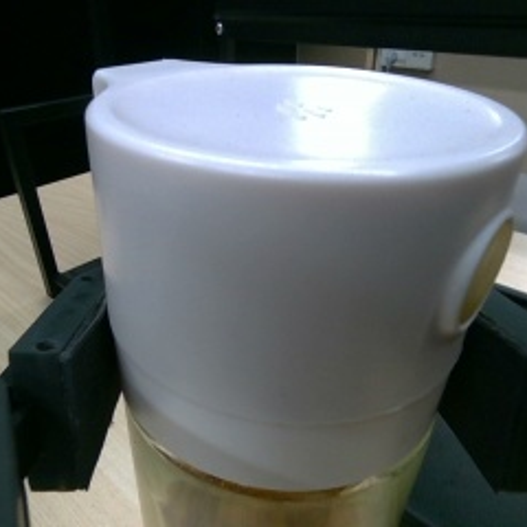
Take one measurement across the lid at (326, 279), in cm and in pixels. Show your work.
Physical size ≈ 4.5 cm
Edges: (105, 271), (491, 285)
Apparent size = √((491 - 105)² + (285 - 271)²) = 386 px
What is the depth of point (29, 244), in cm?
43.0
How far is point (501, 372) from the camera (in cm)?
7.1
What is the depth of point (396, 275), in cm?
4.6
